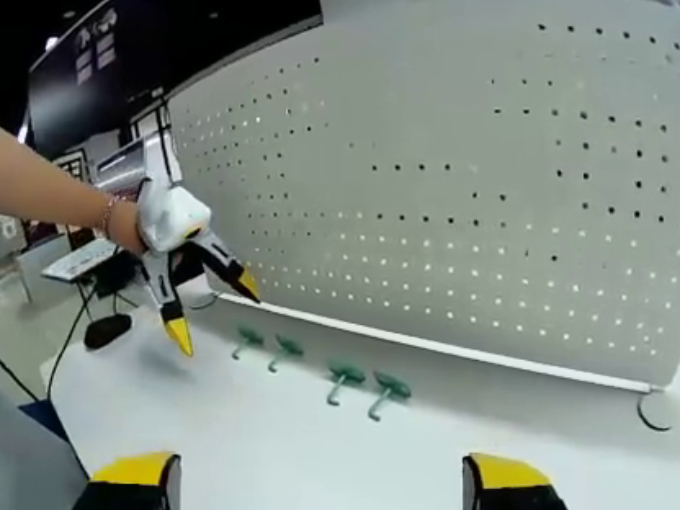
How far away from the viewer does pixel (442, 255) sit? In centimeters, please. approx. 34.1 cm
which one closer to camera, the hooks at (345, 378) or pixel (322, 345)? the hooks at (345, 378)
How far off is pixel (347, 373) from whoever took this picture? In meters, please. approx. 0.348 m
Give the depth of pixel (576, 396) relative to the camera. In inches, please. approx. 10.4 in
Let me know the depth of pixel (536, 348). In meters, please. approx. 0.308 m
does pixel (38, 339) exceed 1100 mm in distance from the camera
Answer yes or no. yes
